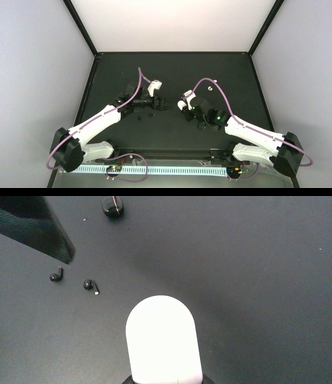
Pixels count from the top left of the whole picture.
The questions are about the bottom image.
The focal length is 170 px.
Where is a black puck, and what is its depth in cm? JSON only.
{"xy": [112, 206], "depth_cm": 35.3}
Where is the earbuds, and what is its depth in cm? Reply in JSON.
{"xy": [91, 285], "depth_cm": 29.1}
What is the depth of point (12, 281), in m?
0.311
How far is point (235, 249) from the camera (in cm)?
30.9
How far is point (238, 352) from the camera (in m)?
0.234
